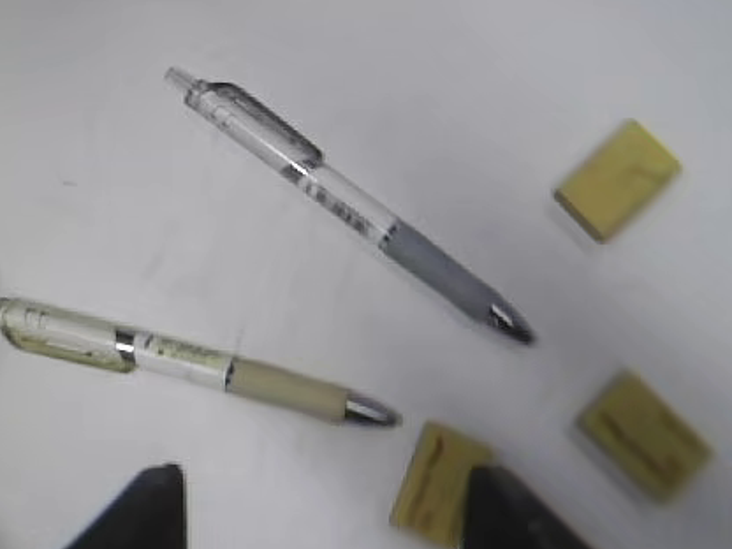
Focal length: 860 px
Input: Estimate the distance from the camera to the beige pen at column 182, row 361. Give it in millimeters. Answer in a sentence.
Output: From where the picture was taken, the beige pen at column 182, row 361 is about 276 mm away.
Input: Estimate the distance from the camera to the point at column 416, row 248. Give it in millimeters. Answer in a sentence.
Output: From where the picture was taken, the point at column 416, row 248 is about 275 mm away.
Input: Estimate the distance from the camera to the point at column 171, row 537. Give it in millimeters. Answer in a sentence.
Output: From where the picture was taken, the point at column 171, row 537 is about 107 mm away.
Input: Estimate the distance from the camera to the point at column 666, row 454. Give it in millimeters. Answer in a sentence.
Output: From where the picture was taken, the point at column 666, row 454 is about 258 mm away.
